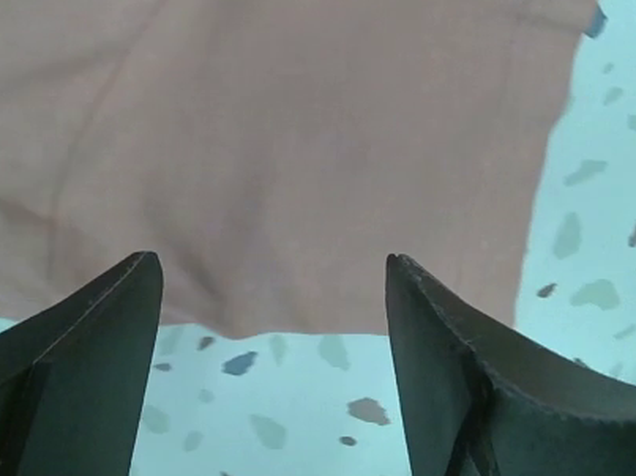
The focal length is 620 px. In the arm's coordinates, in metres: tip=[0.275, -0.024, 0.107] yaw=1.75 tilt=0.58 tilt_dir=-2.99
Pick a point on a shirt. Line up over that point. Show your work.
Shirt: at (185, 49)
Spot straight below the gripper: (276, 163)
Offset right in the image ≈ -0.034 m
Offset up in the image ≈ 0.045 m
Image right, in the arm's axes = (cos(yaw), sin(yaw)) = (cos(1.75), sin(1.75)) = (-0.178, 0.984)
Image up, in the arm's axes = (-sin(yaw), cos(yaw)) = (-0.984, -0.178)
Move = offset right * image right + offset up * image up = -0.034 * (-0.178, 0.984) + 0.045 * (-0.984, -0.178) = (-0.038, -0.041) m
New position = tip + move = (0.275, -0.024) + (-0.038, -0.041) = (0.237, -0.065) m
Distance to move = sqrt((-0.038)^2 + (-0.041)^2) = 0.056 m
Lined up already (within 0.02 m)? 0.056 >= 0.02, so no
